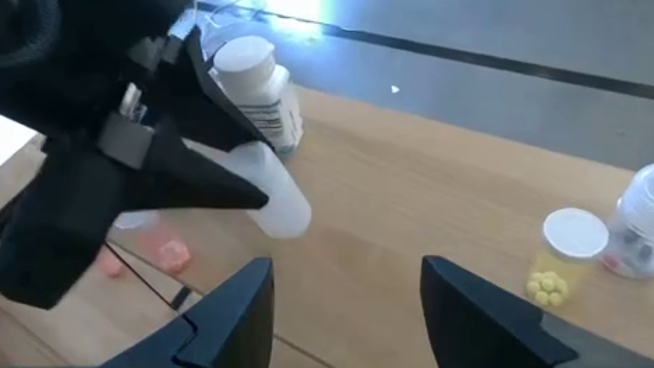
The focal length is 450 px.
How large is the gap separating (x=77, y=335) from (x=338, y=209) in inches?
12.99

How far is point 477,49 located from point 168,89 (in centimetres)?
189.5

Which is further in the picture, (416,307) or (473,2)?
(473,2)

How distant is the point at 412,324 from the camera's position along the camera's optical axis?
9.98 inches

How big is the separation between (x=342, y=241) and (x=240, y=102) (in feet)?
0.388

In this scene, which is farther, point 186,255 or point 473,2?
point 473,2

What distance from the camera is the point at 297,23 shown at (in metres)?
2.276

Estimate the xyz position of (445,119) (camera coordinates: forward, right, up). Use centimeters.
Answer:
(169.9, 43.9, 24.0)

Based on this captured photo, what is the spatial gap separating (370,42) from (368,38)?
0.029 meters

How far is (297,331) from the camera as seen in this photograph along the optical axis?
0.262 metres

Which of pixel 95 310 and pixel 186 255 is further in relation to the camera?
pixel 95 310

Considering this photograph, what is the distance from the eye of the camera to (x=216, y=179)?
8.33 inches

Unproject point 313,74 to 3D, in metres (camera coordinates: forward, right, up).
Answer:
(2.005, -0.063, 0.482)

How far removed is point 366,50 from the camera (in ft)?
6.685

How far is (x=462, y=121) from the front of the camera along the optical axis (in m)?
1.675

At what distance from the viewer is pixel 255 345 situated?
8.1 centimetres

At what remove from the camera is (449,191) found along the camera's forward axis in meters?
0.305
